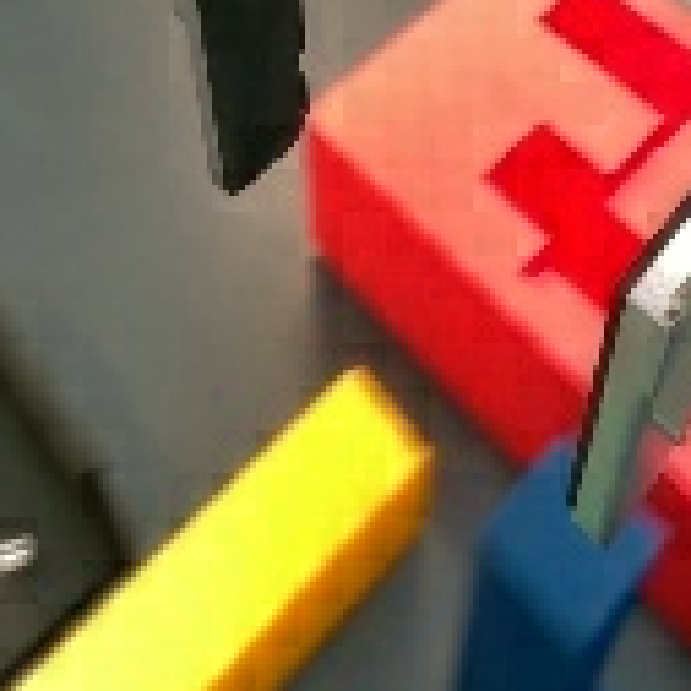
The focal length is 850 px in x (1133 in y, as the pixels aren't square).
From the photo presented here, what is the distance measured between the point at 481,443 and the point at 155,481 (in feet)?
0.397

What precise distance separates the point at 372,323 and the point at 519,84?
88 millimetres

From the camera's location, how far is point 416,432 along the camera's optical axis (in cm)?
31.9

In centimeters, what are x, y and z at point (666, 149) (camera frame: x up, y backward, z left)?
(5.5, -32.6, -12.2)

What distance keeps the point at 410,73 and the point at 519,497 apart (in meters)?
0.177

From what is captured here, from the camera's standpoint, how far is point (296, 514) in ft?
0.853

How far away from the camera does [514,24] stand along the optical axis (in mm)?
347

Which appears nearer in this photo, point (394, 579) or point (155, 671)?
point (155, 671)

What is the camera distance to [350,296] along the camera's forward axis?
0.351m

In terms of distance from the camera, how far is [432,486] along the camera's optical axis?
0.307 metres

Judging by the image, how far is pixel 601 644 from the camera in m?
0.193

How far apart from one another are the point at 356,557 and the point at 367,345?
89 millimetres

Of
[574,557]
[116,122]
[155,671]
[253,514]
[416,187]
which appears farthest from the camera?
[116,122]

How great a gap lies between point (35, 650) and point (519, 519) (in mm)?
175

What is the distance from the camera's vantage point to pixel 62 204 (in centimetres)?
38.0

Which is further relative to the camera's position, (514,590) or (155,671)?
(155,671)

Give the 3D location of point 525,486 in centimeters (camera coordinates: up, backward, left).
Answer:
(-2.4, -19.1, -4.1)

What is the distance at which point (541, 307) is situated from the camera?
0.277 m

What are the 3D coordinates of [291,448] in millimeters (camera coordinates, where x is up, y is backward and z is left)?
(-25, -271, 17)

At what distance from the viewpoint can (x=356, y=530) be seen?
258 mm

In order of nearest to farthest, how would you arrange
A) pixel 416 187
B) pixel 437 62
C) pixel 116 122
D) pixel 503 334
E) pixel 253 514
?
1. pixel 253 514
2. pixel 503 334
3. pixel 416 187
4. pixel 437 62
5. pixel 116 122

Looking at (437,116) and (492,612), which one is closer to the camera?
(492,612)
